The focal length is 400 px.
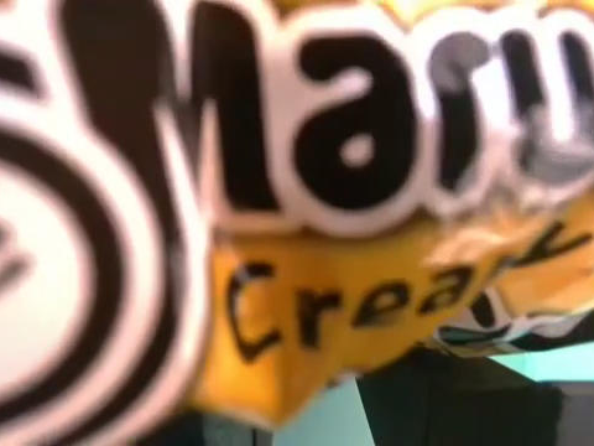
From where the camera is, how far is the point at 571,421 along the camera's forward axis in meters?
0.04

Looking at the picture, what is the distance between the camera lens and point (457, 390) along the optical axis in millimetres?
54

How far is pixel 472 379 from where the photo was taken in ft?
0.19

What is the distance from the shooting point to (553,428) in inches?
1.48

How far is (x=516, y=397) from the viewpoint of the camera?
0.04 m
